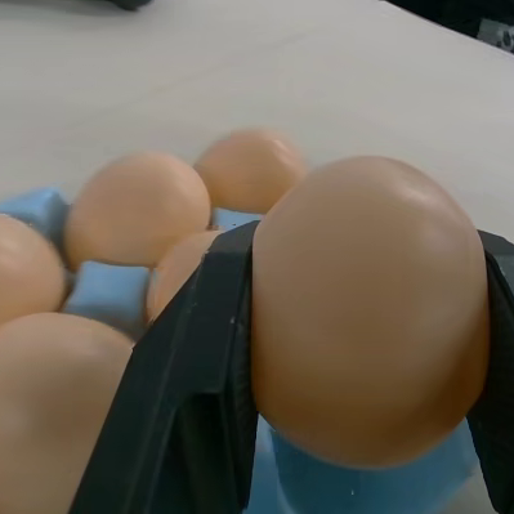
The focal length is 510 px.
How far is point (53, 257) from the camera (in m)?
0.139
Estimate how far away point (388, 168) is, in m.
0.081
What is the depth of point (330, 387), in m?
0.068
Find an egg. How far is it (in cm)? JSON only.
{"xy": [371, 320], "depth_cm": 6.8}
